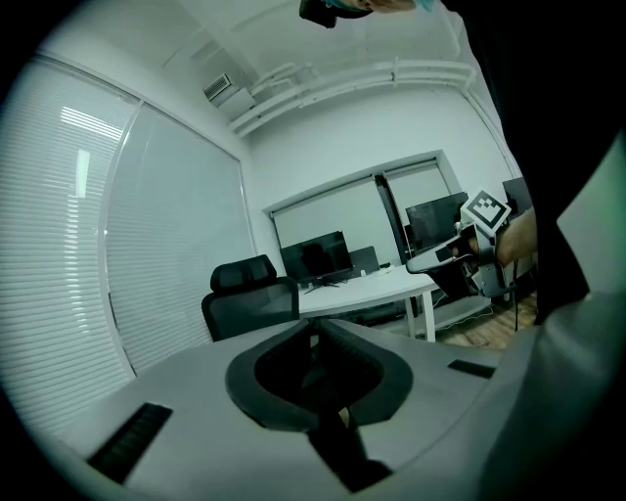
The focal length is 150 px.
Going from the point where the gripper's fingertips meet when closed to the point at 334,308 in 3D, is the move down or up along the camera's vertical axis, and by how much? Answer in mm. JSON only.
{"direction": "down", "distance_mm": 325}

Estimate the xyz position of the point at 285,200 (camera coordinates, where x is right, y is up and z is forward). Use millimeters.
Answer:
(-335, 564, 1701)

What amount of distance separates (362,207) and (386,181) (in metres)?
0.458

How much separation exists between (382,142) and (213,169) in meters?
1.800

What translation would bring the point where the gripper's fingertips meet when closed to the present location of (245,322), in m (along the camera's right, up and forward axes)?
(-0.365, -0.340, 0.576)

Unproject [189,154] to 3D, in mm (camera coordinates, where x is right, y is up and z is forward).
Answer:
(-1003, 756, 867)

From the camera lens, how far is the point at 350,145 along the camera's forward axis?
1.487 m

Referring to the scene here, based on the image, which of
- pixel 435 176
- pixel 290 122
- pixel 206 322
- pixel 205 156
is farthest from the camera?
pixel 290 122

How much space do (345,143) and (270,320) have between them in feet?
6.186

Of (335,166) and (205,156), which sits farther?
(335,166)

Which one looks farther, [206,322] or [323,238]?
[323,238]

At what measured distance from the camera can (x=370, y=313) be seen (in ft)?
6.493

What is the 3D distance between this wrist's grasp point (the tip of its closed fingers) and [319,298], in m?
1.011

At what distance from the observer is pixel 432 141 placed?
4.007 feet

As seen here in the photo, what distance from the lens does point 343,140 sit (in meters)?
1.509

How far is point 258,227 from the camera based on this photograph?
5.248 feet

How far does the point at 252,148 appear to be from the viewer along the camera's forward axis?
186.3 cm

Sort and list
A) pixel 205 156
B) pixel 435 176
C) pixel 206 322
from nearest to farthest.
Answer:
pixel 206 322 → pixel 205 156 → pixel 435 176

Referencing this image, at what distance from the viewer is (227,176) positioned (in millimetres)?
1302

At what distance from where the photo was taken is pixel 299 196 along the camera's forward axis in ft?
5.551

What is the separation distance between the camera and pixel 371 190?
5.183 feet

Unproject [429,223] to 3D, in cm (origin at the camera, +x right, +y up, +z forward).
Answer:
(98.5, 20.1, 105.4)

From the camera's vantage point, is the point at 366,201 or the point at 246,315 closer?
the point at 246,315

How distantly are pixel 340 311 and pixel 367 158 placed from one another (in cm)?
156.0

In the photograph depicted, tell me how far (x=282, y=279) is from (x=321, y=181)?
1217mm

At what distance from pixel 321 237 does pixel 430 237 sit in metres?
0.961

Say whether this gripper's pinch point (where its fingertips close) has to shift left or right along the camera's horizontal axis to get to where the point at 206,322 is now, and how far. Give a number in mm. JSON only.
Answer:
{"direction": "left", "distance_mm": 577}
